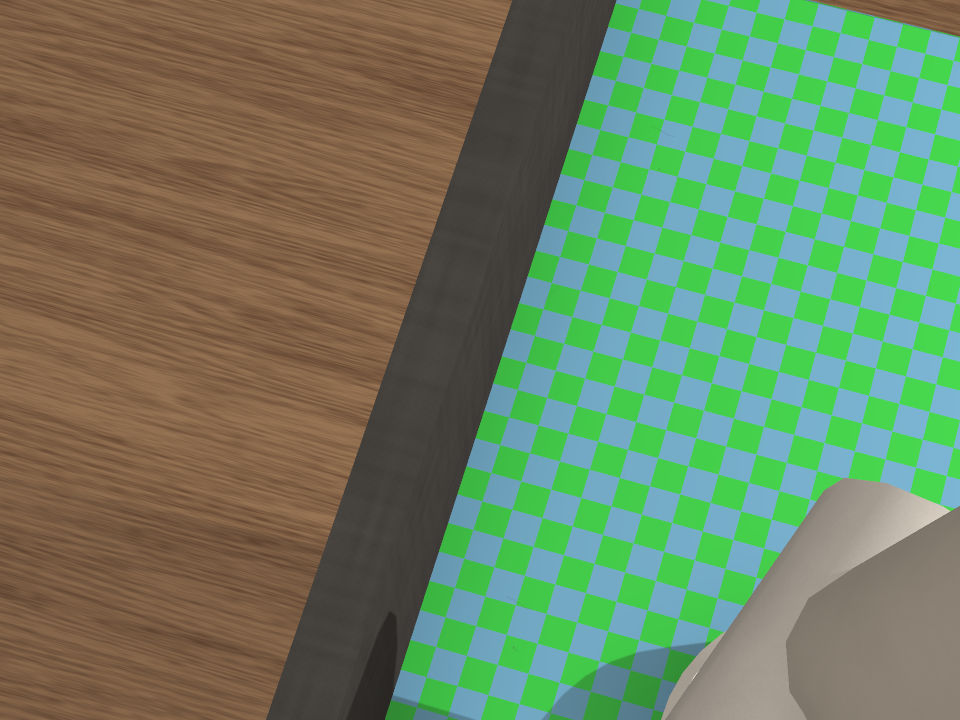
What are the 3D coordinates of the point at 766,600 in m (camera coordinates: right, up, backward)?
(0.079, -0.066, -0.622)

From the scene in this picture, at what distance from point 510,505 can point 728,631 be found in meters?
0.17

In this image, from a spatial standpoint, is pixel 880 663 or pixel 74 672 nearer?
pixel 880 663

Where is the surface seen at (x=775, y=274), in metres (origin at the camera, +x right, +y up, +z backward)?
(0.108, 0.031, -0.821)

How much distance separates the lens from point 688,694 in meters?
0.62

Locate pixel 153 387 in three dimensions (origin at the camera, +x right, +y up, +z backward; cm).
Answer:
(-26.3, -2.2, -181.1)

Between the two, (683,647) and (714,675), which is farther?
(683,647)

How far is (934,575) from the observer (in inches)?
19.37

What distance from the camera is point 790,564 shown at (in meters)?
0.63

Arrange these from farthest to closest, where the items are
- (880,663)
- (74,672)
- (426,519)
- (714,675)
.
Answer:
(74,672) > (426,519) > (714,675) > (880,663)

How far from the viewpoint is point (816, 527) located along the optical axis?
63.0cm

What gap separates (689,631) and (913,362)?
0.13m

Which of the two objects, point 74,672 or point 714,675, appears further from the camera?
point 74,672

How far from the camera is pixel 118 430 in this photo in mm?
1797

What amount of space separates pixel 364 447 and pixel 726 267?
192mm

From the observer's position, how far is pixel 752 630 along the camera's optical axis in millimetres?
617

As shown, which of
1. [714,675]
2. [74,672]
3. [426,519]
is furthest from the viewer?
[74,672]

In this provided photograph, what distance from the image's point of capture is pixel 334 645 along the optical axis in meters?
0.67

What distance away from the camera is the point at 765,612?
2.029 feet

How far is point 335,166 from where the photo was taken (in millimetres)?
1885

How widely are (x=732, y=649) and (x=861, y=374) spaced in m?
0.21

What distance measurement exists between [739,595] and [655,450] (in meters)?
0.06

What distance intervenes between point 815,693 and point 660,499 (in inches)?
8.56
